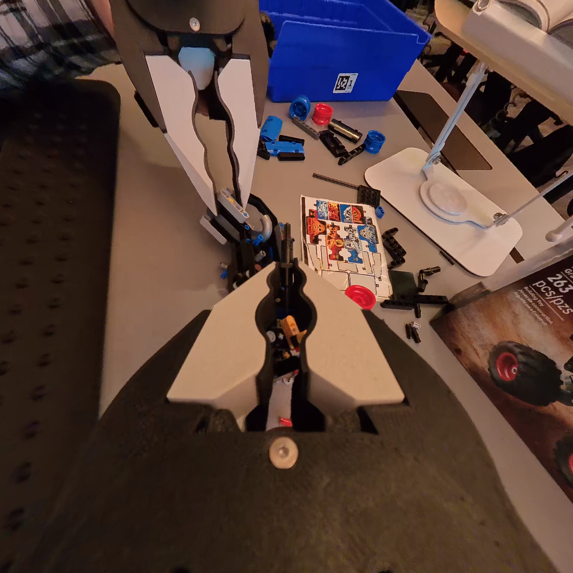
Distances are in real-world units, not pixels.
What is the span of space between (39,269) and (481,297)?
14.51 inches

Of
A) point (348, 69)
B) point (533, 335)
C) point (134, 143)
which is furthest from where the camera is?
point (348, 69)

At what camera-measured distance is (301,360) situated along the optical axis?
0.075 m

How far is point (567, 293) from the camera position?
0.525 ft

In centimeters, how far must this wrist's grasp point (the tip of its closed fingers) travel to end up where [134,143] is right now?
29.6

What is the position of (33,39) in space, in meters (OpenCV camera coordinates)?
(-0.201, -0.197, 0.192)

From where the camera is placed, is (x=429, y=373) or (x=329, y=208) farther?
(x=329, y=208)

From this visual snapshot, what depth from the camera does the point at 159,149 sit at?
308mm

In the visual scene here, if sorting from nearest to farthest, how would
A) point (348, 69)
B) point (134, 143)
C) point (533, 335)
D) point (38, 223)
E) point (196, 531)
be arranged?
point (196, 531) < point (533, 335) < point (38, 223) < point (134, 143) < point (348, 69)

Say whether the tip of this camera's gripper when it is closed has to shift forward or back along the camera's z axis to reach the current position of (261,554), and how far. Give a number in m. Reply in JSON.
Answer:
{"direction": "back", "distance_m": 0.115}

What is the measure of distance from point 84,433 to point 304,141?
410 millimetres

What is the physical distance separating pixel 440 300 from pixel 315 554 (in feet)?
0.961

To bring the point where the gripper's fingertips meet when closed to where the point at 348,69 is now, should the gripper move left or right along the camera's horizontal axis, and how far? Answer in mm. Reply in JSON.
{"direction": "right", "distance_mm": 103}

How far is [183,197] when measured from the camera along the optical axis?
280mm

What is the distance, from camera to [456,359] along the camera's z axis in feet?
0.822

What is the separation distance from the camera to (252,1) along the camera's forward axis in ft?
0.512

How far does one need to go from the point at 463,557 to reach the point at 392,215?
352 millimetres

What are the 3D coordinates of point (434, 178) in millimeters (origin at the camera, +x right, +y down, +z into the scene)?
(235, -172, 383)

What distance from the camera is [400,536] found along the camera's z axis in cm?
4.0

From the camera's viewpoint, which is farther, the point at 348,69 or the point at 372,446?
the point at 348,69

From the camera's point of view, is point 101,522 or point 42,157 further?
point 42,157

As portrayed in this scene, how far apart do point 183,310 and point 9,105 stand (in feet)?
0.993

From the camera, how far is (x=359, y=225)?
31.3cm

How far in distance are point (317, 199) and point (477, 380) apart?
270 millimetres

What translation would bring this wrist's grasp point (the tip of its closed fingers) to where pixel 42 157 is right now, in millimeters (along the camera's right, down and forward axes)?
(-247, -116, 91)

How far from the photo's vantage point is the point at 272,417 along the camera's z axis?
195mm

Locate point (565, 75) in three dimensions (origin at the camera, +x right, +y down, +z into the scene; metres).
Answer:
(0.229, -0.173, 0.197)
